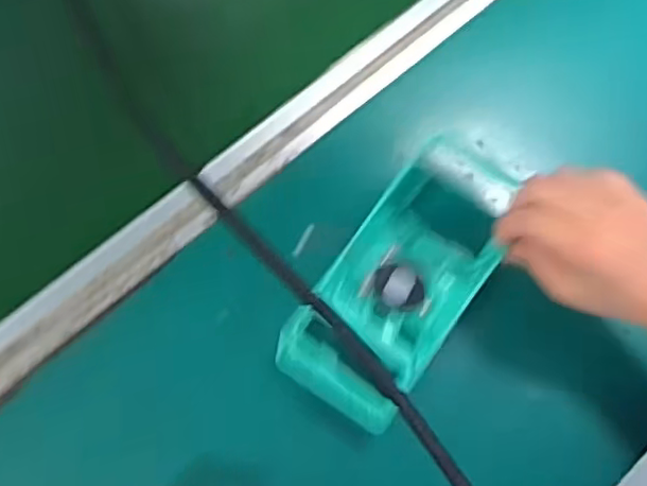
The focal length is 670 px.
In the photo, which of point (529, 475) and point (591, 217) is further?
point (529, 475)

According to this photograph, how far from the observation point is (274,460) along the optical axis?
0.422 metres

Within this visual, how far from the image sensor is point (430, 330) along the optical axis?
0.417 meters

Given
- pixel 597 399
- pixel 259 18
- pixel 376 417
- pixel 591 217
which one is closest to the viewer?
pixel 591 217

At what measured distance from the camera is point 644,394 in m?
0.444

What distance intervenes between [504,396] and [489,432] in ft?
0.084

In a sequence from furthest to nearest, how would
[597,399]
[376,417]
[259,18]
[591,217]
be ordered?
[259,18], [597,399], [376,417], [591,217]

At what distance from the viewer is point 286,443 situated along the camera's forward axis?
16.73 inches

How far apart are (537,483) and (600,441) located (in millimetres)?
50

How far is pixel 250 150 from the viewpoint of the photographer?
48.5 centimetres

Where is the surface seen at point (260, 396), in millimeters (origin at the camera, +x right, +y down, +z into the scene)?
(-40, 98, 431)

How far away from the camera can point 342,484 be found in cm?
43.8

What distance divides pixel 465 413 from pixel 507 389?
33 millimetres

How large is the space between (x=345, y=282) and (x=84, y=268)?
0.183 m

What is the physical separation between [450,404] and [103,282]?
246mm

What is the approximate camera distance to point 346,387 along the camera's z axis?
0.411 meters

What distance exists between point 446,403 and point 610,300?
128mm

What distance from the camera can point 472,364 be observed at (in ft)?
1.478

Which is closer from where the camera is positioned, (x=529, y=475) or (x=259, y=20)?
(x=529, y=475)

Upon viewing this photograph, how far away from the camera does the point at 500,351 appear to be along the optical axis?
45.4cm

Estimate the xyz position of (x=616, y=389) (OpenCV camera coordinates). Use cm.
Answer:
(19.4, 9.7, 44.7)

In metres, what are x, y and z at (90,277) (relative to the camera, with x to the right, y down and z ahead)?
(-0.159, 0.023, 0.460)

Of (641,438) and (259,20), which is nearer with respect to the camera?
(641,438)
